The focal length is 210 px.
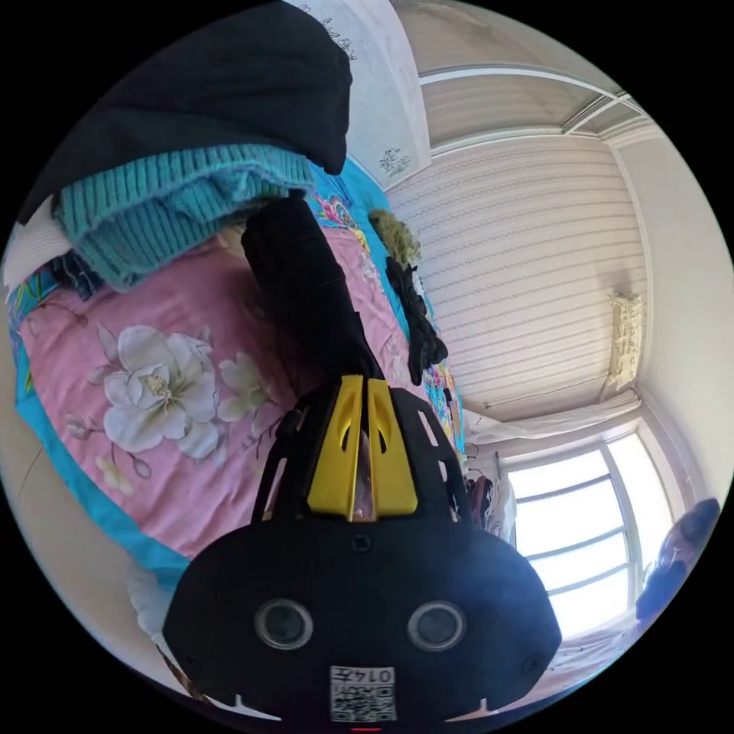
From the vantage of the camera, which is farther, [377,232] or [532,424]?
[532,424]

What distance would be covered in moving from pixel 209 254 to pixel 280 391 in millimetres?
216

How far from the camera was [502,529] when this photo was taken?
2.410 ft

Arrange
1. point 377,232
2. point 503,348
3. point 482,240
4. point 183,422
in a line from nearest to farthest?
point 183,422
point 377,232
point 482,240
point 503,348

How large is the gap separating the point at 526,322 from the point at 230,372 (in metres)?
2.52

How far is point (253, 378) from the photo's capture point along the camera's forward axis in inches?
9.84

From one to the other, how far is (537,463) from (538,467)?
0.06 metres

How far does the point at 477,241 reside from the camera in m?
1.65

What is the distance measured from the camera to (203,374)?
0.626 feet

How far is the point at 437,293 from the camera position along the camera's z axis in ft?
6.76

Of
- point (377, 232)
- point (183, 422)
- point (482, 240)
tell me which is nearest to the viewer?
point (183, 422)

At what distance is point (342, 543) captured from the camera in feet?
0.15

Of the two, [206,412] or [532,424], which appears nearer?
[206,412]

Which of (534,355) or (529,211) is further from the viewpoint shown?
(534,355)

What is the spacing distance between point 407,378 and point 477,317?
1.68 metres

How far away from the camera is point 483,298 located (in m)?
1.93

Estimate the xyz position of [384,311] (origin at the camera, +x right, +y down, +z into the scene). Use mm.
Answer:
(48, -230, 768)

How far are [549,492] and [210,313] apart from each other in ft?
10.13

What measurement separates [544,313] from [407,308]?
178.3 centimetres

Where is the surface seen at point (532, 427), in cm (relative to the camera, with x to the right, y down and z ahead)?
(200.9, 65.4, 218.1)

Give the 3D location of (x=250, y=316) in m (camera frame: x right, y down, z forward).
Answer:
(-0.164, -0.078, 0.260)

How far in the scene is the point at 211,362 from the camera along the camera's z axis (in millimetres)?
202

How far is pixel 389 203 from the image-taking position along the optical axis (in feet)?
5.48
